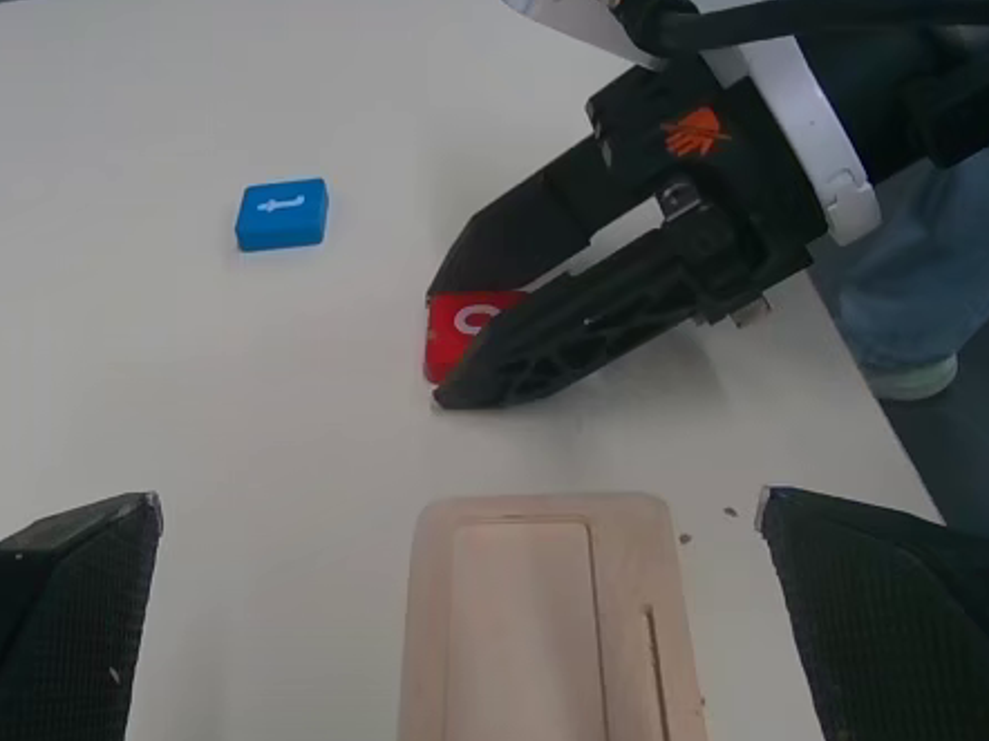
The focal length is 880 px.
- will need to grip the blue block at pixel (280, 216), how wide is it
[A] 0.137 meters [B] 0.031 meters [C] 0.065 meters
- B
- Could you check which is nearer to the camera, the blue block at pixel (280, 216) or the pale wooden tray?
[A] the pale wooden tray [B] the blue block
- A
